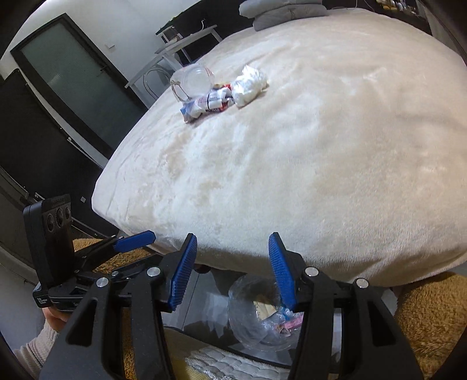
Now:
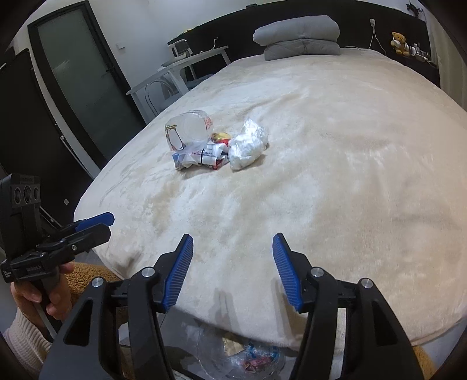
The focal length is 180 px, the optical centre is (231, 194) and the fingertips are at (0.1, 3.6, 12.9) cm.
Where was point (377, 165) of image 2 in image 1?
[371, 81]
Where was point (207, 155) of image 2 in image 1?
[212, 100]
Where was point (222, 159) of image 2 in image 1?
[227, 101]
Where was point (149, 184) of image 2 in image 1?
[162, 141]
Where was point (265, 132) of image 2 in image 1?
[263, 75]
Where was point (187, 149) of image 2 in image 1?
[193, 101]
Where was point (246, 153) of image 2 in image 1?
[247, 88]
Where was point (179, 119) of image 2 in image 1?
[181, 75]
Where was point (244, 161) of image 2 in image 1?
[247, 95]
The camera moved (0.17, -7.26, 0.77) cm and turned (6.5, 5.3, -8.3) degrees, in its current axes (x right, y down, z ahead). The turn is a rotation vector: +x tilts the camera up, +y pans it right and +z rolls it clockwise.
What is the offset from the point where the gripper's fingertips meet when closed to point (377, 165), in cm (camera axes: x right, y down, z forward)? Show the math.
Same point in image 1: (371, 81)
Lens distortion: too large to triangulate
Estimated depth ≈ 18.3 cm
Right of the camera ≈ 20.1 cm
Down from the camera ≈ -3.9 cm
From the fingertips = (right, down, depth) − fingertips = (20.1, -3.9, 18.3) − (0.1, 3.6, 12.9) = (20.0, -7.5, 5.4) cm
Is that point where the fingertips would close? no
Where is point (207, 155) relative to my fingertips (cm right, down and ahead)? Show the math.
Same point in image 1: (212, 100)
Lens distortion: too large to triangulate
Estimated depth ≈ 28.8 cm
Right of the camera = (x − centre x) × depth / focal length = (207 − 231) × 28.8 / 180 = -3.8 cm
Down from the camera = (y − centre y) × depth / focal length = (155 − 194) × 28.8 / 180 = -6.2 cm
From the fingertips = (right, down, depth) − fingertips = (-3.8, -6.2, 28.8) − (0.1, 3.6, 12.9) = (-3.9, -9.8, 15.9) cm
Is that point where the fingertips would close? no
